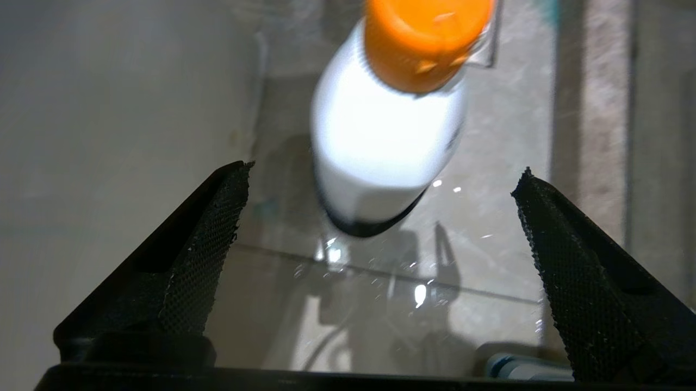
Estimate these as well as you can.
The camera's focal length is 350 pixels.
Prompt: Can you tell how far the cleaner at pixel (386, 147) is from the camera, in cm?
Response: 10.9 cm

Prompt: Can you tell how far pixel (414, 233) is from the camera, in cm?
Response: 33.7 cm

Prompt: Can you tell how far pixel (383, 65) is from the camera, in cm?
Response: 9.3 cm

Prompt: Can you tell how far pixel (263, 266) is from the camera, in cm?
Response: 32.0 cm

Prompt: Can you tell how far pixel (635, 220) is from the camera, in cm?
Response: 32.5 cm

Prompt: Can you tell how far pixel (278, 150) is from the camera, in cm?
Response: 34.3 cm

